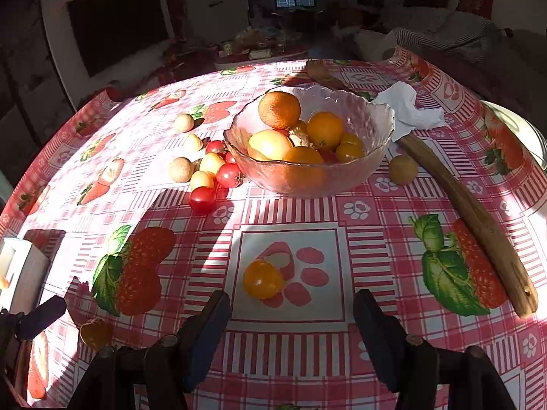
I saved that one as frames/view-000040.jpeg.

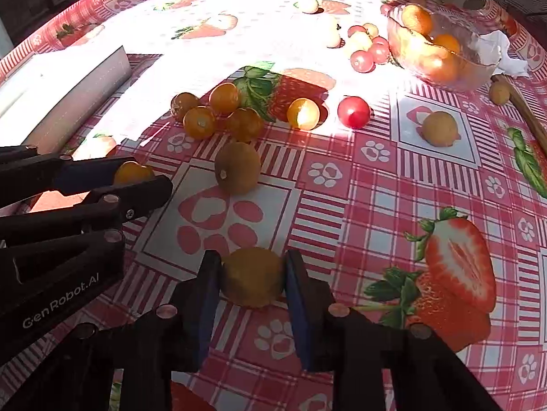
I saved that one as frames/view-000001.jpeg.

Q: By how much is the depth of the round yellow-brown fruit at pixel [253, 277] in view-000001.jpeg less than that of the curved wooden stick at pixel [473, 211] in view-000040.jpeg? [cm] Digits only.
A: 3.3
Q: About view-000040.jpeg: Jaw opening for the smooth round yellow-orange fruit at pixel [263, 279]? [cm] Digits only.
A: 2.3
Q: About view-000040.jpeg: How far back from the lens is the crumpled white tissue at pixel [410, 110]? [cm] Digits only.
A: 18.9
